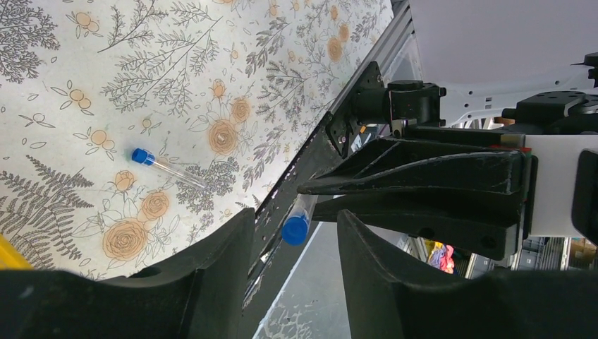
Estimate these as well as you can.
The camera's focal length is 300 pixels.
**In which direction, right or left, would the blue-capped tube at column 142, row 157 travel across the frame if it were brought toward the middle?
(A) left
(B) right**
B

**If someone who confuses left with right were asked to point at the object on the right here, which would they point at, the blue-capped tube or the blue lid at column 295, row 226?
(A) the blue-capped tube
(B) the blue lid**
A

